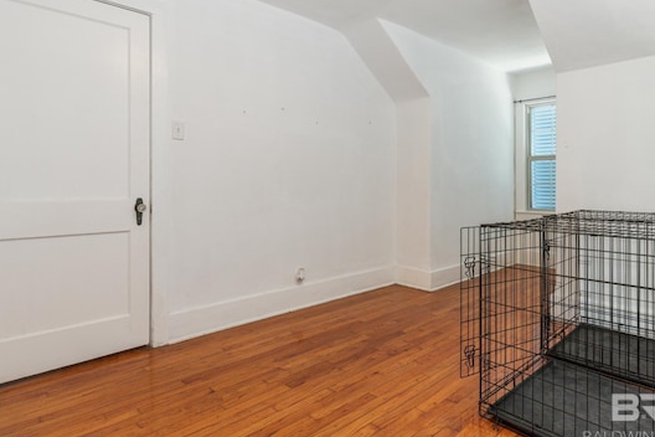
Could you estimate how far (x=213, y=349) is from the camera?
2747mm

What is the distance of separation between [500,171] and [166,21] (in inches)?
166

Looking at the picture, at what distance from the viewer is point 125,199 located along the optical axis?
2678 millimetres

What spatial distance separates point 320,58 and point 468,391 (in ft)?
9.68

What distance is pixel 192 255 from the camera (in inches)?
117

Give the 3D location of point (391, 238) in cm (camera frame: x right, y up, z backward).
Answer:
(70, -22, -443)

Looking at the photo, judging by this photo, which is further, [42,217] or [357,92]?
[357,92]

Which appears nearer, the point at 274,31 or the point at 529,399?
the point at 529,399

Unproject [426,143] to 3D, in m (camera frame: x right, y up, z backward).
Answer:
(1.02, 0.78, -4.18)

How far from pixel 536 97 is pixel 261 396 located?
201 inches

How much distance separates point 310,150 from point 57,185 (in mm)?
1928

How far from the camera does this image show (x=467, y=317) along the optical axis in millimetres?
3387

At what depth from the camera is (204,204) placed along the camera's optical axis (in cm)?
301

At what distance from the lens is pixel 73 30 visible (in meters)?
2.43

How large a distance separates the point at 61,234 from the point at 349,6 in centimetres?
270

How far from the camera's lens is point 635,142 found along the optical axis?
2945 millimetres

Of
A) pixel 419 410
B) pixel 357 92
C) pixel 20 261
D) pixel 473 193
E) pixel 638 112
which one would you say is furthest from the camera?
pixel 473 193

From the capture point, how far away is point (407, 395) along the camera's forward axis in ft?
6.95

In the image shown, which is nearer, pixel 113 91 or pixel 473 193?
pixel 113 91

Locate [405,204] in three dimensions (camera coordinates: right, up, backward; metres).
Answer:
(0.84, 0.16, -4.37)

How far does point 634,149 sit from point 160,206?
3.42m

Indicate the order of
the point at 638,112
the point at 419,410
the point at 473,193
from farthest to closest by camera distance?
the point at 473,193
the point at 638,112
the point at 419,410

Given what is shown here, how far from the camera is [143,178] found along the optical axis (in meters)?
2.73
